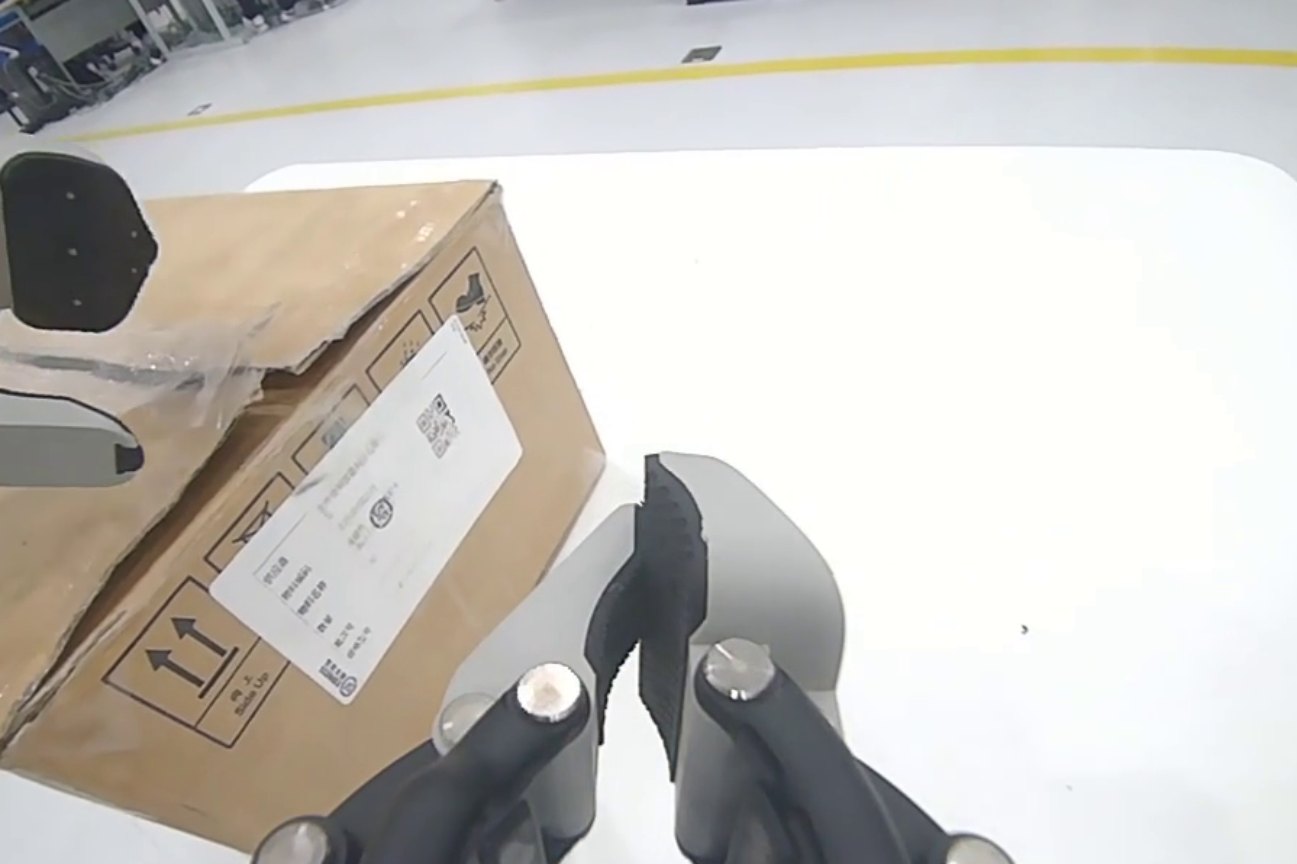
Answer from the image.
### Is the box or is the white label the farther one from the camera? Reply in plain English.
The white label is farther.

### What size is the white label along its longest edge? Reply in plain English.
Around 12.3 centimetres, longest side.

